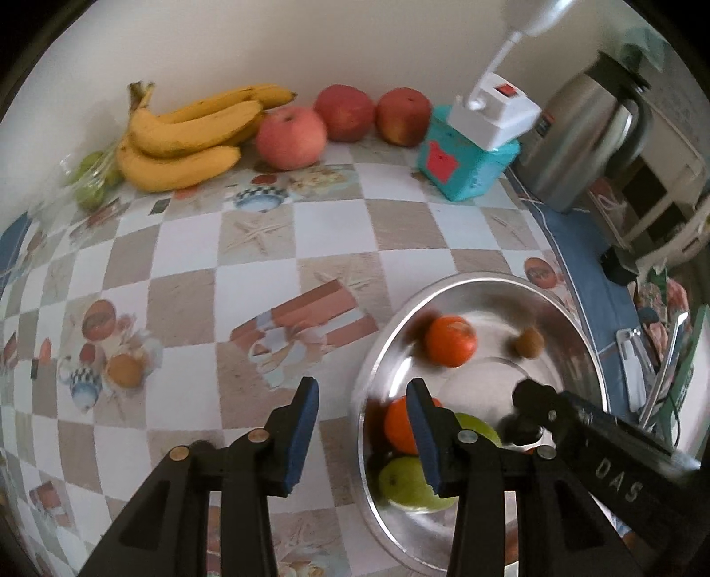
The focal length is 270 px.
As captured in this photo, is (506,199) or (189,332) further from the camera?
(506,199)

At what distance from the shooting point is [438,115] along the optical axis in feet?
0.656

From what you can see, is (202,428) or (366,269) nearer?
(202,428)

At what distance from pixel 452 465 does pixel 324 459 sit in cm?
11.1

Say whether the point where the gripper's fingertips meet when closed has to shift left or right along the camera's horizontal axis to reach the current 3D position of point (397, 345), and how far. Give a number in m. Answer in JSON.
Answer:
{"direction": "right", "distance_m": 0.024}

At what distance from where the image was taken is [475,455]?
2.61 inches

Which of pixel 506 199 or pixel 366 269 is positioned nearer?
pixel 366 269

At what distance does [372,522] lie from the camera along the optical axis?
0.380ft

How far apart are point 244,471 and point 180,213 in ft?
0.799

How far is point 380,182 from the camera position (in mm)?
252

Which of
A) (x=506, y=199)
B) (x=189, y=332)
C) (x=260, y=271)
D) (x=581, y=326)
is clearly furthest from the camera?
(x=506, y=199)

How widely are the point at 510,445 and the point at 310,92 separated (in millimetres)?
443

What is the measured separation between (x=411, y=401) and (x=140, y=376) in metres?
0.186

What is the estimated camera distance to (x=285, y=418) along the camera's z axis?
3.50 inches

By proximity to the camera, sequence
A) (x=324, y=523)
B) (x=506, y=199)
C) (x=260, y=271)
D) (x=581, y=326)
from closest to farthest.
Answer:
(x=324, y=523) → (x=260, y=271) → (x=581, y=326) → (x=506, y=199)

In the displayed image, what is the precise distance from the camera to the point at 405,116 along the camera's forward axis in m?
0.248

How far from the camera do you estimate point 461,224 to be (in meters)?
0.247

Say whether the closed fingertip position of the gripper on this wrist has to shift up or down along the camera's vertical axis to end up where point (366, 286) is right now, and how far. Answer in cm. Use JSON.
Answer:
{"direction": "up", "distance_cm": 5.4}

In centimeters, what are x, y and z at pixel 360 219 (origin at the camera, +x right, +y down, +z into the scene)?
(0.1, -8.0, 22.7)

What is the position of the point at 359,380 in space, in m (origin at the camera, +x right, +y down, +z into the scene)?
(0.000, 0.037, 0.148)

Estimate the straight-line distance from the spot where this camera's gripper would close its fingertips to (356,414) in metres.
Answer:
0.022

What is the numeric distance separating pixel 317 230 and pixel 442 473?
7.79 inches

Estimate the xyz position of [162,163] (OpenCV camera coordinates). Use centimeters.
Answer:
(-20.2, -15.3, 19.3)

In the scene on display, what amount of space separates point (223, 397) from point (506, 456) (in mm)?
165

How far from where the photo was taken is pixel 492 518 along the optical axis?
4.4 cm

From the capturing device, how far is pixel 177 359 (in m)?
0.162

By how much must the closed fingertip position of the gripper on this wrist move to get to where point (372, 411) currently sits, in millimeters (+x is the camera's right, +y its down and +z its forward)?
(8, 23, 21)
